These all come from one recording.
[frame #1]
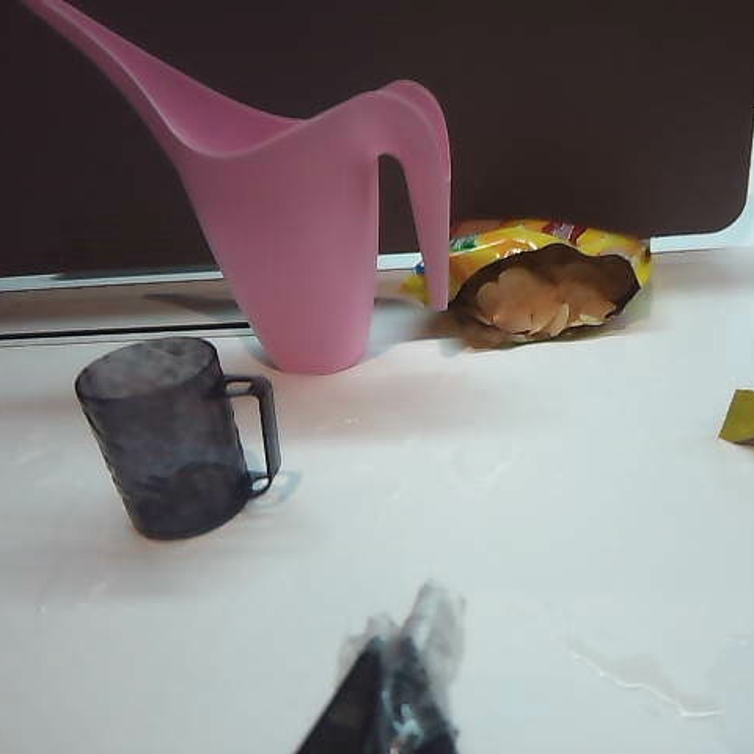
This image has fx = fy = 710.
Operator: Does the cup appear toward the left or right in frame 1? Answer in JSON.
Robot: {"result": "left"}
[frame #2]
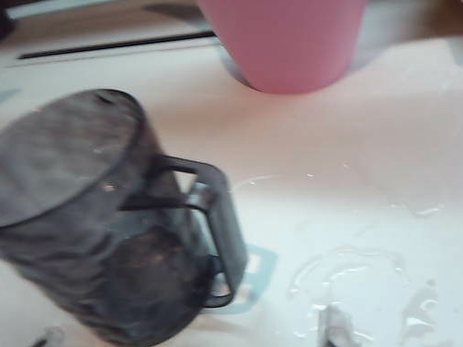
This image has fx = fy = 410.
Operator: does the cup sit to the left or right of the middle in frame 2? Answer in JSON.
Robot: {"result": "left"}
